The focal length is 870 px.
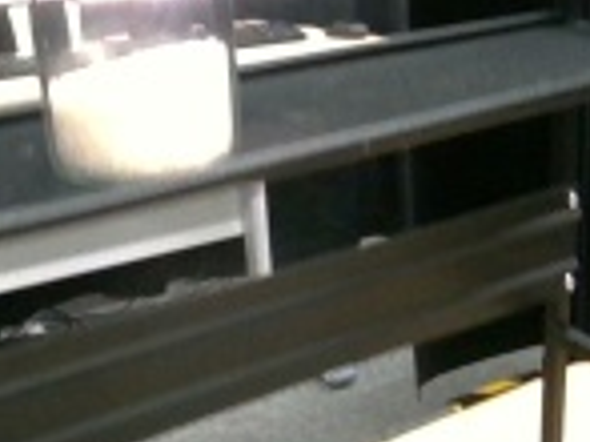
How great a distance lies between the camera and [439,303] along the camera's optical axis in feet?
1.384

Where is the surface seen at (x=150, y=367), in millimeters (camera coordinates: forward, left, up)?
(343, 58, -58)

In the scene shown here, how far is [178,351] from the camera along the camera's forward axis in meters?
0.348

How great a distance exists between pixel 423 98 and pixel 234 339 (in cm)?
12.9

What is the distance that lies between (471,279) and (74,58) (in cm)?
25.7

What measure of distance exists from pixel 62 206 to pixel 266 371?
0.185 metres

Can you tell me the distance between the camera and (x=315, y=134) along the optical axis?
26.2 centimetres

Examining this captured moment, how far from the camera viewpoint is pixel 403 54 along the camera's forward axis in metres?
0.400

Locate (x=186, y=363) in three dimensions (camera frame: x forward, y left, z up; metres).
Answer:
(0.351, 0.044, -0.057)

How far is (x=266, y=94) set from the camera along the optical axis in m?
0.326

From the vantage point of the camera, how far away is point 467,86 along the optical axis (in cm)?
31.4

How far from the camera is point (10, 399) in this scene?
31.0cm

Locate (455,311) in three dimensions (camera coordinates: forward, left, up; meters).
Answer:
(0.429, -0.075, -0.043)

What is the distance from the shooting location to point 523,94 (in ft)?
0.966

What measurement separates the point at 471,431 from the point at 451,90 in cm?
39.6

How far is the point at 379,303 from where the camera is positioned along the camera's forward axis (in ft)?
1.309
